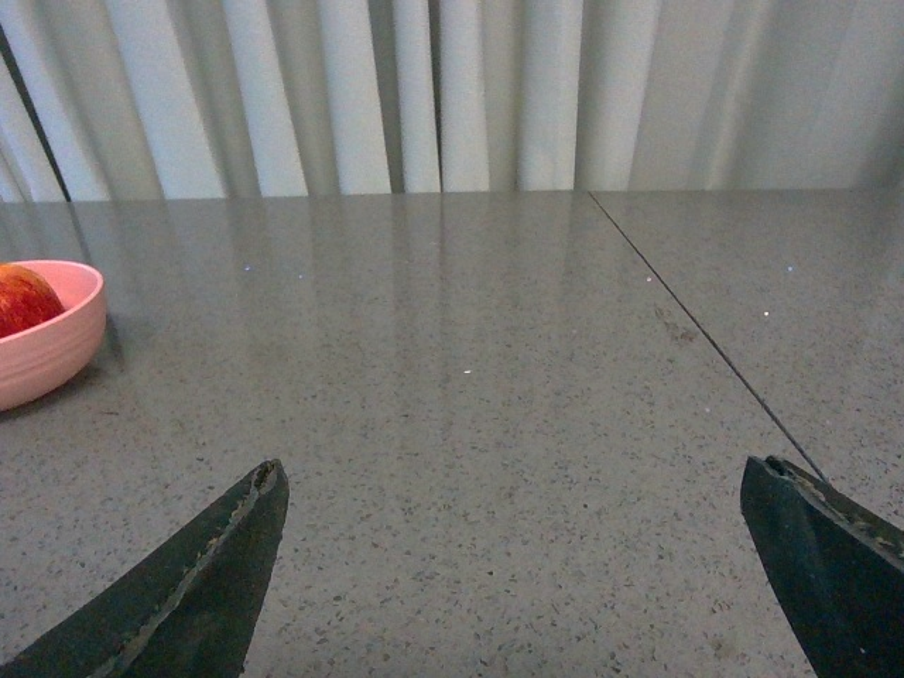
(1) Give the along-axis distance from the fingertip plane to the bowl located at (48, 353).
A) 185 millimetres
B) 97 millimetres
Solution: A
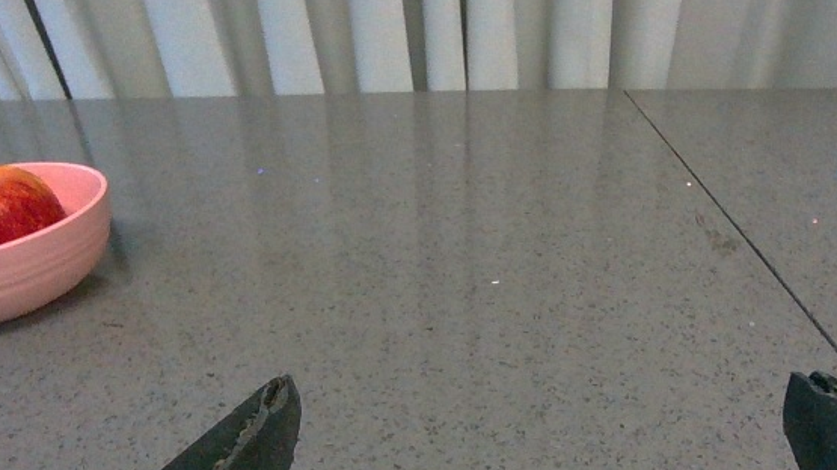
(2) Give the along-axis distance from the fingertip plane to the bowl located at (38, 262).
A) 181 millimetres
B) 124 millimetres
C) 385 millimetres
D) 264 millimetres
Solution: A
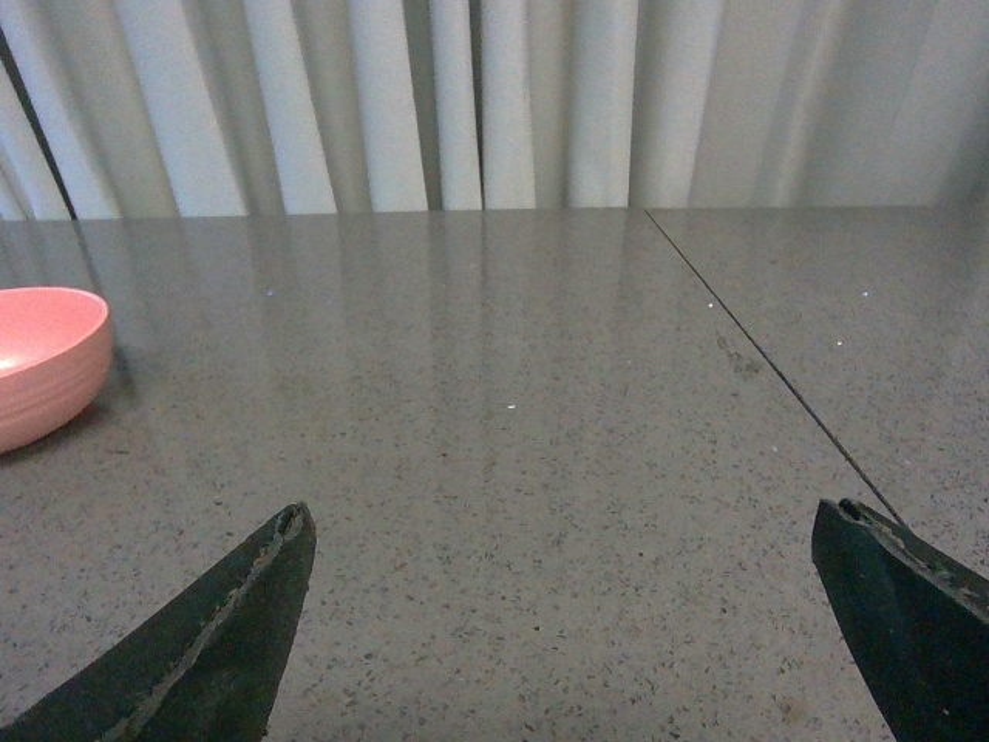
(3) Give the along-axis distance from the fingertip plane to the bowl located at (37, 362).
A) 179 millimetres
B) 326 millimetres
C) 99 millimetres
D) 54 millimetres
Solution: A
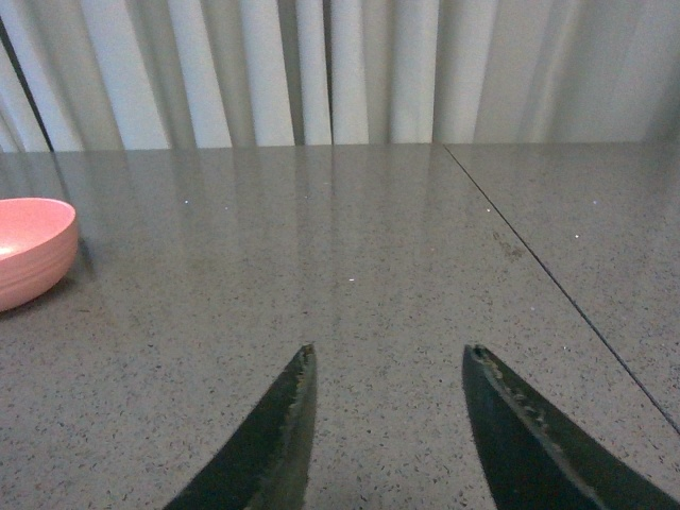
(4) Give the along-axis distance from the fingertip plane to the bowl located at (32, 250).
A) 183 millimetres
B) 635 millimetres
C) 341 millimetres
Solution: A
